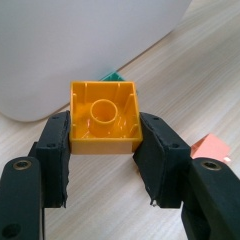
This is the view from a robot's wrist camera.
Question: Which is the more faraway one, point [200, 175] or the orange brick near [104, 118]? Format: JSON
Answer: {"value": "orange brick near [104, 118]"}

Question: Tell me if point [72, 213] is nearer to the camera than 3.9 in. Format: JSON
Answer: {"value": false}

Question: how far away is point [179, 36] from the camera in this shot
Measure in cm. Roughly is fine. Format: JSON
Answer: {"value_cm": 29}

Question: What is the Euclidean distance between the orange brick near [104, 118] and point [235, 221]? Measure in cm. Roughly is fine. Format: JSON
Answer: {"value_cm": 6}

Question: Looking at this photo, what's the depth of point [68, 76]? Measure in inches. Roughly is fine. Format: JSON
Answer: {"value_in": 6}

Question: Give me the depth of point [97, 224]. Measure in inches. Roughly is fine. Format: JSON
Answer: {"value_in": 6}

